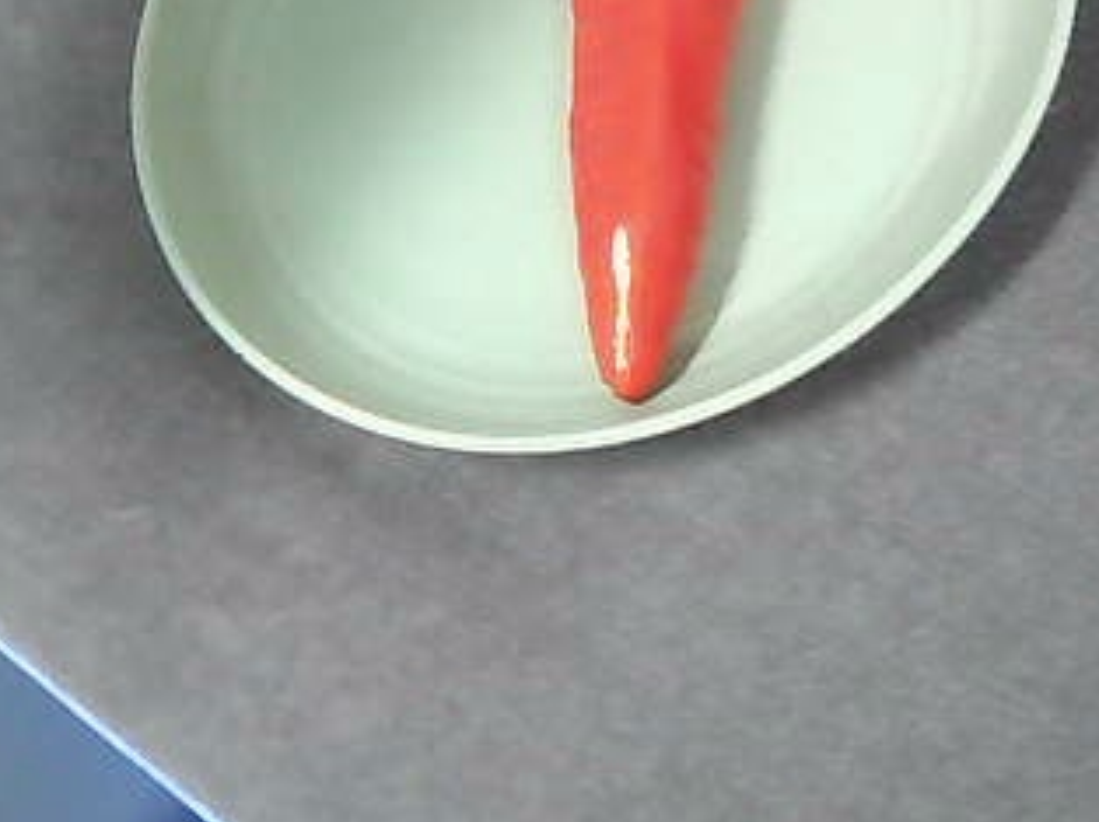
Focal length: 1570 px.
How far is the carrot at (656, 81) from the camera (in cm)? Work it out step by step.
True size ≈ 3.1 cm
Opposite edges: (576, 76), (726, 86)
Apparent size = √((726 - 576)² + (86 - 76)²) = 150 px
Distance = focal length × true size / apparent size = 1570 × 3.1 / 150 = 32.4 cm
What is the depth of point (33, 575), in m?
0.37
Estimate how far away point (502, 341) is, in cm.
34.6
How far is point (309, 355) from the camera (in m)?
0.35
